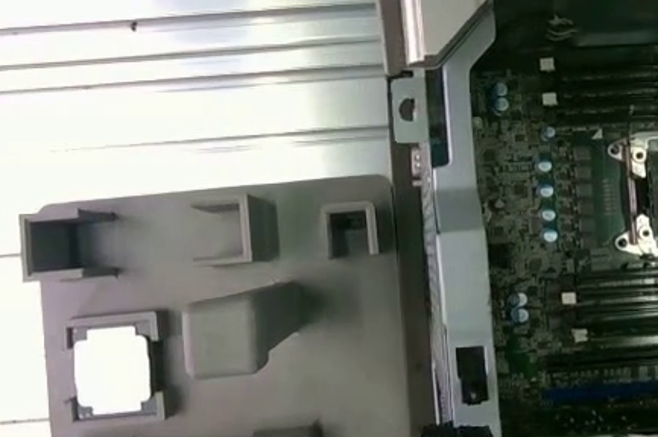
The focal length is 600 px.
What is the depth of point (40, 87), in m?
0.374
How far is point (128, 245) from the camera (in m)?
0.364
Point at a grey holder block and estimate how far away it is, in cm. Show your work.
Position in the image: (233, 331)
Opposite edges: (239, 295), (255, 371)
Span in pixels = √((255 - 239)² + (371 - 295)²) = 78 px
Actual span ≈ 2.9 cm
Distance = focal length · actual span / span in pixels = 600 · 2.9 / 78 = 22.3 cm
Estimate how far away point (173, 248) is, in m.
0.365
